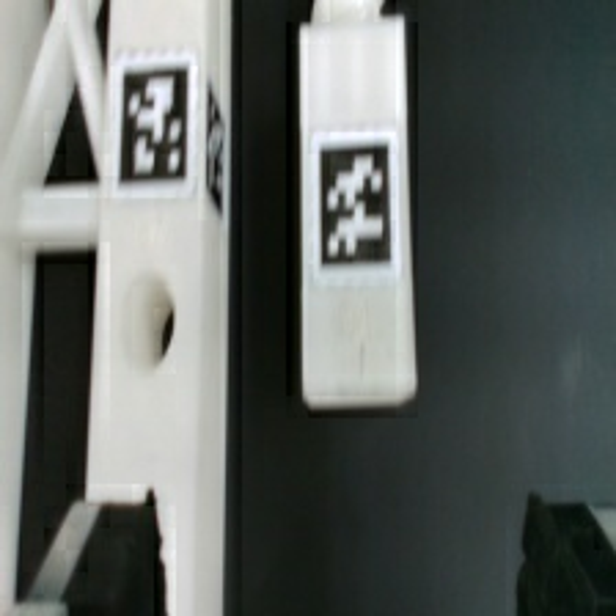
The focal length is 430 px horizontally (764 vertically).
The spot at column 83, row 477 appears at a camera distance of 14.8 centimetres.
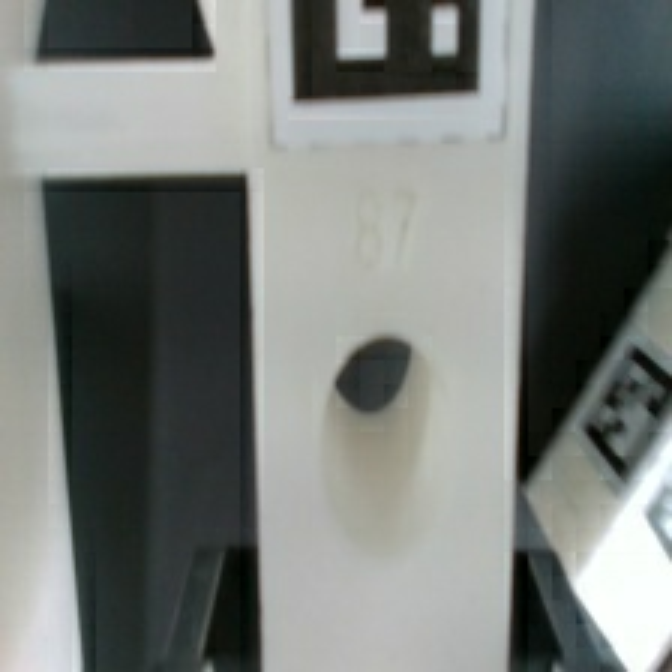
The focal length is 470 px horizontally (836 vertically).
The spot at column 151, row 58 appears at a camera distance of 13.4 centimetres.
